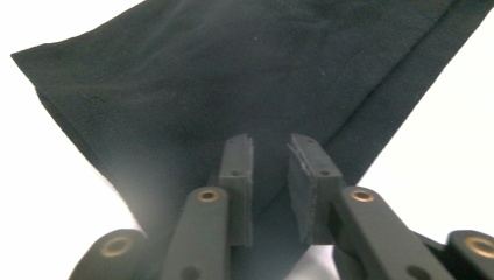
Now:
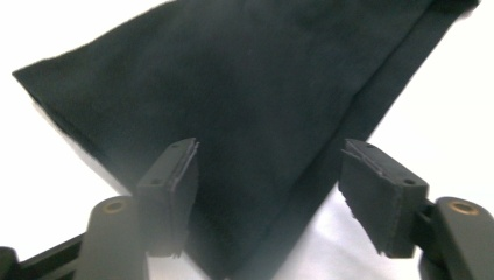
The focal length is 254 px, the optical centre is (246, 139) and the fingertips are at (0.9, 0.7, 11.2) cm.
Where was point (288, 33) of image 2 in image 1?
[300, 17]
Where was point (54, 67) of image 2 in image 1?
[56, 51]
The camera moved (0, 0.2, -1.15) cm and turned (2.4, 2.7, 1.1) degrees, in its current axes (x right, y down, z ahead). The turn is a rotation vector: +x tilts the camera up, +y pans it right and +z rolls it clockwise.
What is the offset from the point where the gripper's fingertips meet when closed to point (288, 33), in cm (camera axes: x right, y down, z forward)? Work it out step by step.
Same point in image 1: (300, 17)
Lens distortion: small
Corrected for the turn = (300, 17) rotated by (-2.4, -2.7, -1.1) degrees = (285, 30)
Disparity in x = 285 - 288 = -3 px, too small to triangulate
Depth by eye ≈ 18.0 cm
Right of the camera = (x - centre x) · depth / focal length = (288 - 246) · 18.0 / 254 = 3.0 cm
Down from the camera = (y - centre y) · depth / focal length = (33 - 139) · 18.0 / 254 = -7.5 cm
Offset = (right, down, depth) - fingertips = (3.0, -7.5, 18.0) - (0.9, 0.7, 11.2) = (2.1, -8.2, 6.8) cm
Would closing now pinch that exact spot? no
